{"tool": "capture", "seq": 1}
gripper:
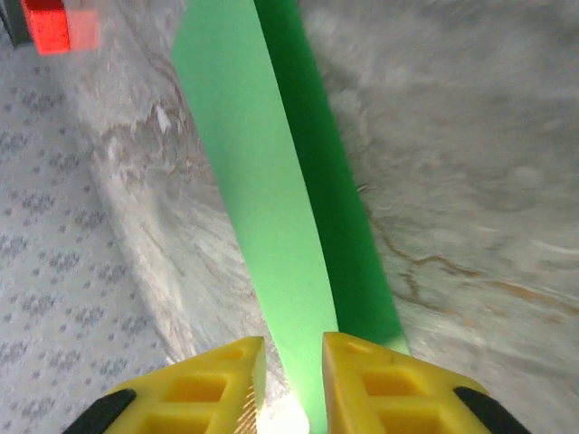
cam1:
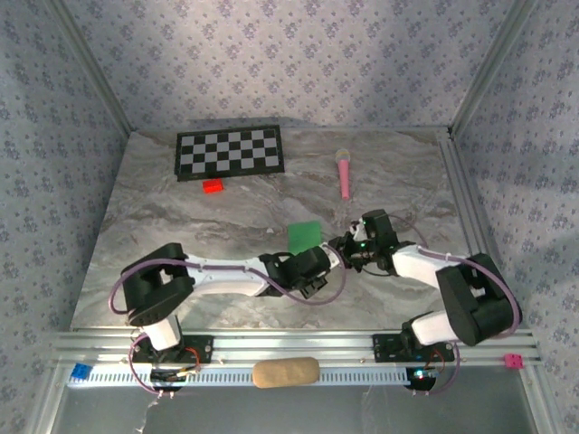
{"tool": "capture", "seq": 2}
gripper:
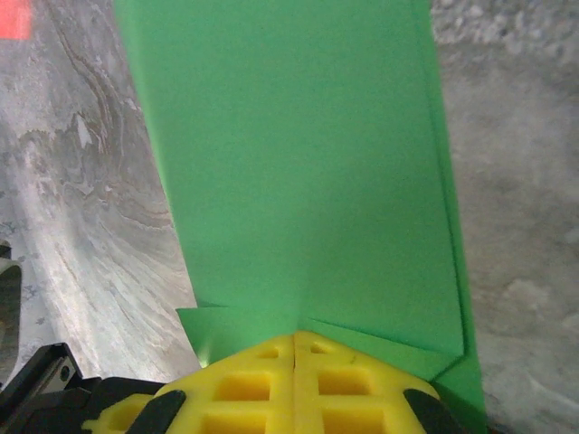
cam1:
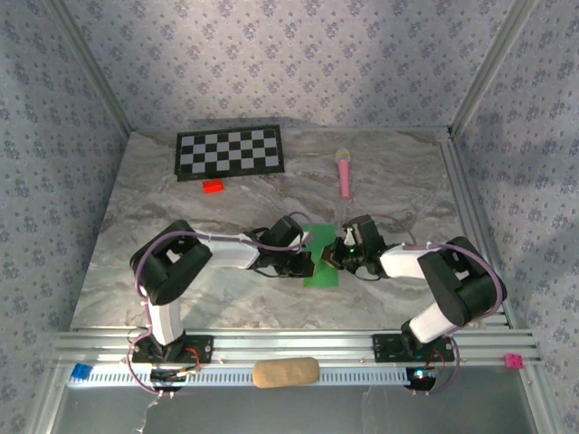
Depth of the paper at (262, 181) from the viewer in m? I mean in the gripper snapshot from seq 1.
0.149
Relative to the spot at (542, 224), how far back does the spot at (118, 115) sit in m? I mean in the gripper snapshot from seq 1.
0.250
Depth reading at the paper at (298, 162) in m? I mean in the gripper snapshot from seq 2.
0.082
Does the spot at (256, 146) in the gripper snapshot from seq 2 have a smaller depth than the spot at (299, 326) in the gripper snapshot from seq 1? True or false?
True.
